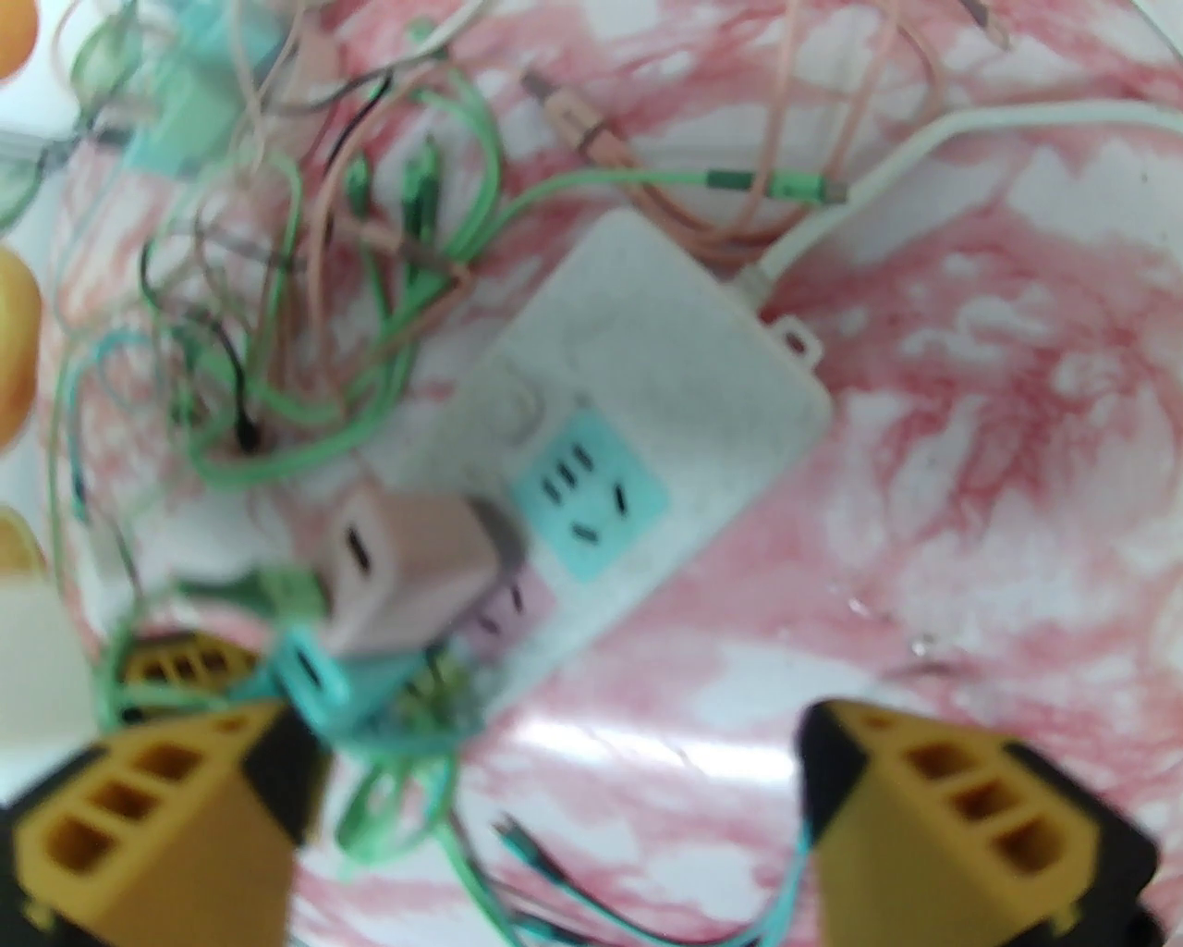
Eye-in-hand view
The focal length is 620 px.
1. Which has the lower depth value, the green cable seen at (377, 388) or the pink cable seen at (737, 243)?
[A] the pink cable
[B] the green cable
A
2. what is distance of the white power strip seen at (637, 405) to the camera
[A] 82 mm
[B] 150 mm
B
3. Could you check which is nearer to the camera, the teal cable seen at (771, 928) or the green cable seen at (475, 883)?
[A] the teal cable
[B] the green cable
A
